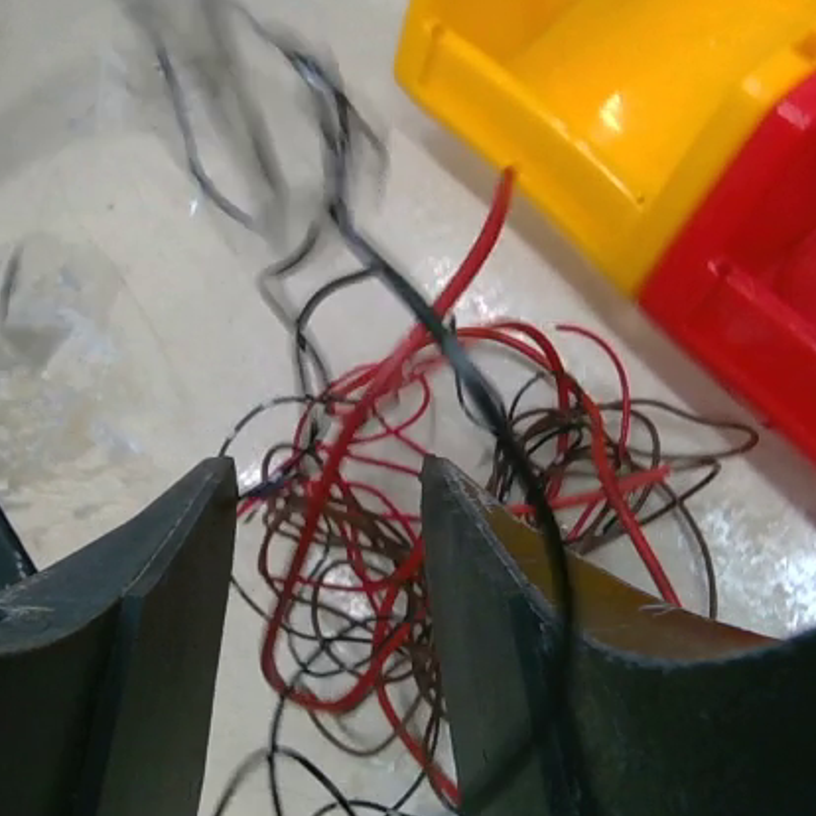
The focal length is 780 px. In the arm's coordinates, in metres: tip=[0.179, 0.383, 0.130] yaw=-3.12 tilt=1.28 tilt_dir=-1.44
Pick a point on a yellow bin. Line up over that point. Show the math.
Yellow bin: at (606, 44)
Where the gripper would land: (456, 562)
Error right in the image ≈ 0.070 m
Error up in the image ≈ 0.178 m
Image right, in the arm's axes = (cos(yaw), sin(yaw)) = (cos(-3.12), sin(-3.12)) = (-1.000, -0.022)
Image up, in the arm's axes = (-sin(yaw), cos(yaw)) = (0.022, -1.000)
Move = error right × image right + error up × image up = 0.070 × (-1.000, -0.022) + 0.178 × (0.022, -1.000) = (-0.066, -0.180) m
Goal = tip + move = (0.179, 0.383) + (-0.066, -0.180) = (0.113, 0.203) m
Length of the move = √((-0.066)² + (-0.180)²) = 0.192 m
Lined up to begin with (within 0.02 m)? 0.192 ≥ 0.02, so no
